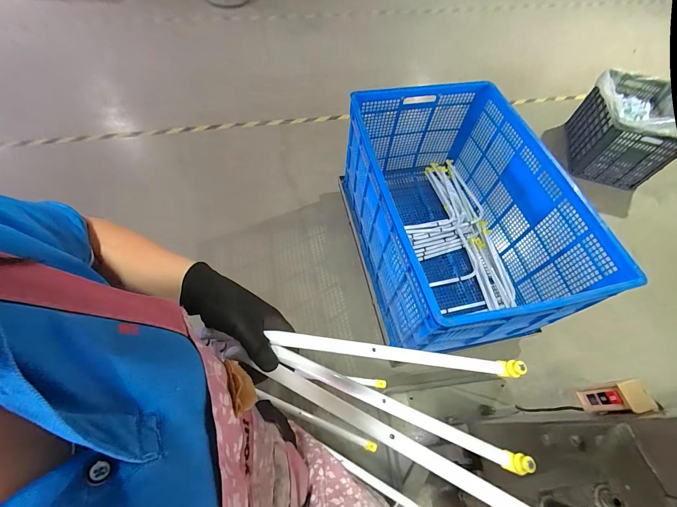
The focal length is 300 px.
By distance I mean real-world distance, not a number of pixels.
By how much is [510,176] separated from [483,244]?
34.2 centimetres

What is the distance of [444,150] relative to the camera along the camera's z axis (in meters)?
1.637

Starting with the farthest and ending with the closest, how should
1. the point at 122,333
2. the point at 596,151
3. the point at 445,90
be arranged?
the point at 596,151
the point at 445,90
the point at 122,333

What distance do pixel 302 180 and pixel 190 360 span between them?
1898 millimetres

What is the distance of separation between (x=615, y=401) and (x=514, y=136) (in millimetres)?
1128

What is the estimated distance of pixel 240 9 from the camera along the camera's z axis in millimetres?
2011

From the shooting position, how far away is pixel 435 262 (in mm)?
1534

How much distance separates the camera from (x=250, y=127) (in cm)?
195.5

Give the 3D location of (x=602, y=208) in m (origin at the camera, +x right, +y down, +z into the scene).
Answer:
(1.626, -0.276, 1.869)

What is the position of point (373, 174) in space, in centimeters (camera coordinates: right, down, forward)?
(13.2, -30.1, 116.0)

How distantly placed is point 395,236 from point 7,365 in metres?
0.975

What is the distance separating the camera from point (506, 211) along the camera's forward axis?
1.416 meters

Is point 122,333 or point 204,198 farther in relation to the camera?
point 204,198

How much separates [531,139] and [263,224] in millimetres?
1351

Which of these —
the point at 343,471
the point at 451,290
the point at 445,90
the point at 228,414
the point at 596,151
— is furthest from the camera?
the point at 596,151

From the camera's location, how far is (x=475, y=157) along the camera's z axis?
5.029 ft

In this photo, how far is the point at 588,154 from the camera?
1864 millimetres

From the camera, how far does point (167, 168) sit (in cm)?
202.7

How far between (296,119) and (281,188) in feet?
1.526

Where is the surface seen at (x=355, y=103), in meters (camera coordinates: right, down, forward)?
(0.070, -0.618, 1.246)

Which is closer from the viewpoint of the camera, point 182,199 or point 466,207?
point 466,207

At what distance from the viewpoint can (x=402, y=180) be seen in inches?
69.94

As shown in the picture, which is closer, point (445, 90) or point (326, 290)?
point (445, 90)
